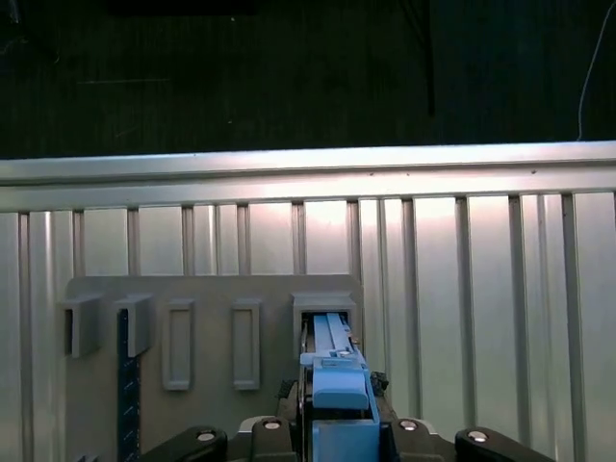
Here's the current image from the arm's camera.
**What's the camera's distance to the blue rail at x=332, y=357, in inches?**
5.7in.

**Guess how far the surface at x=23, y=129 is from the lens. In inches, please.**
41.9in.

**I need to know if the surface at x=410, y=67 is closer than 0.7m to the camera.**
No.

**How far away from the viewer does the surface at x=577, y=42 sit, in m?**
1.132m.

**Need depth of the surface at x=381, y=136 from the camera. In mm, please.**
1086mm.

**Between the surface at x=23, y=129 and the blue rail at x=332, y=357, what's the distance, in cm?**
127.4cm.

